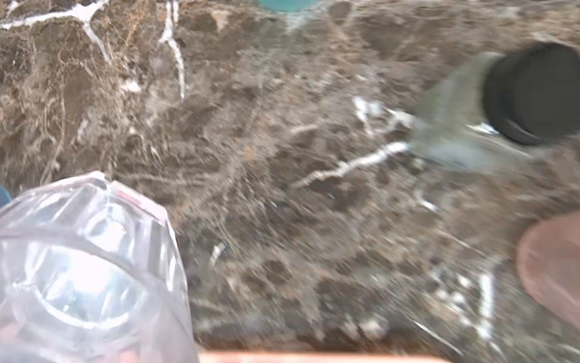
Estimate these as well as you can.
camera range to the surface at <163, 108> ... 301 mm
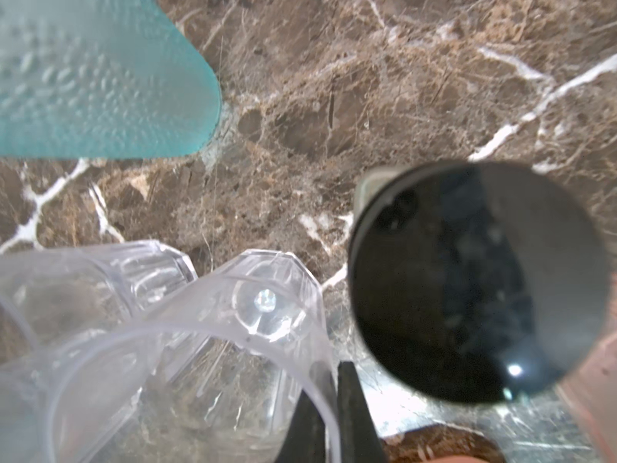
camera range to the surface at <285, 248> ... 163 mm
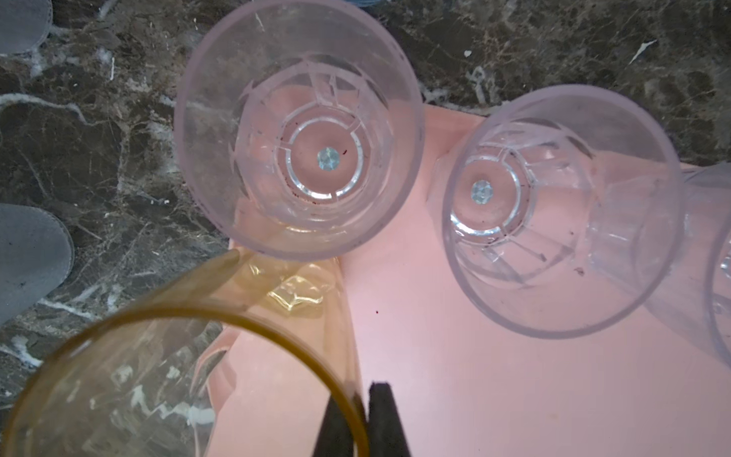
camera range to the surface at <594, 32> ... 194 mm
